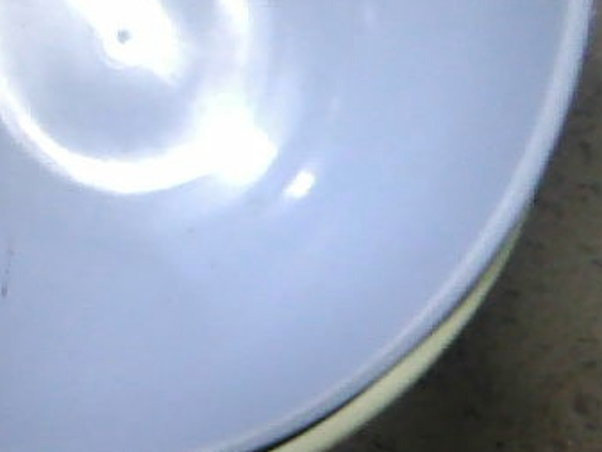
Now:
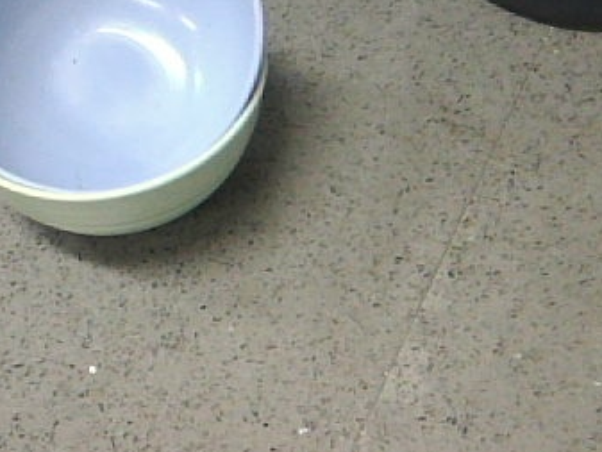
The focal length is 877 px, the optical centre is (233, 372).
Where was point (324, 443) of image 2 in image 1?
out of view
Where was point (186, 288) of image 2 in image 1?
out of view
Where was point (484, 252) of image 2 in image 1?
out of view
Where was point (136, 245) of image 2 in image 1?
hidden
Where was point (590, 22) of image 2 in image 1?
out of view
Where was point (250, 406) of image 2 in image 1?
out of view
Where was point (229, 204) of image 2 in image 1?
hidden
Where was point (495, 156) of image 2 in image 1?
out of view
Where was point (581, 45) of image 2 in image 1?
out of view
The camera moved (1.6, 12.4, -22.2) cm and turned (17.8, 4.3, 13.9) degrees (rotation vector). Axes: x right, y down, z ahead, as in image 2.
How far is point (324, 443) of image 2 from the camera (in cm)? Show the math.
Same point in image 1: out of view, so can't triangulate
Depth ≈ 32.9 cm
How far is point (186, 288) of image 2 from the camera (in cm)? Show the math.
Same point in image 1: out of view, so can't triangulate
Depth ≈ 36.7 cm
